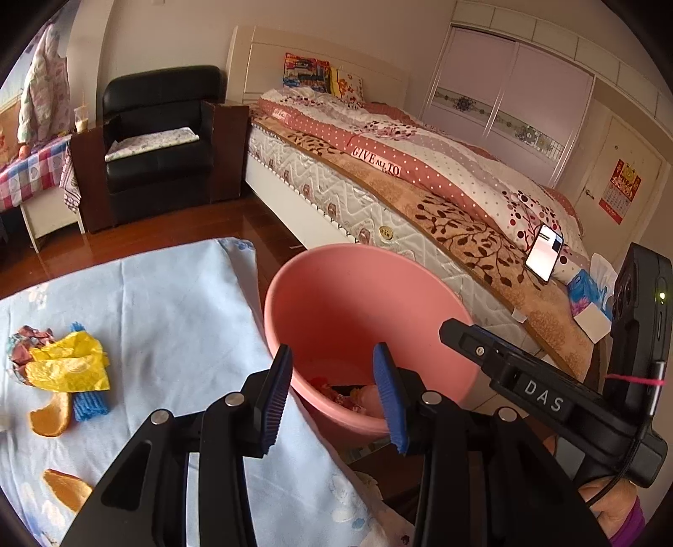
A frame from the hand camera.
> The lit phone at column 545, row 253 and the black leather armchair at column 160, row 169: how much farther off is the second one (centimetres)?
44.4 centimeters
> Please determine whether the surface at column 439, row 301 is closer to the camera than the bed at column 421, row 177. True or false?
true
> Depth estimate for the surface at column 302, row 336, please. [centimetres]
34.3 centimeters
